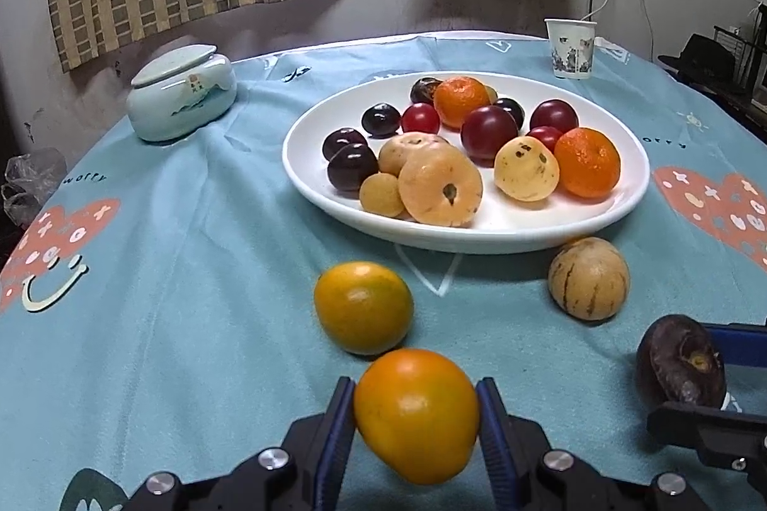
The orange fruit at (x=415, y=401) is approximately 0.04 metres in width.
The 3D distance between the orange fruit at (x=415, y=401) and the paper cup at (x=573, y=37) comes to 0.50 metres.
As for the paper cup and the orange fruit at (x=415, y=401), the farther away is the paper cup.
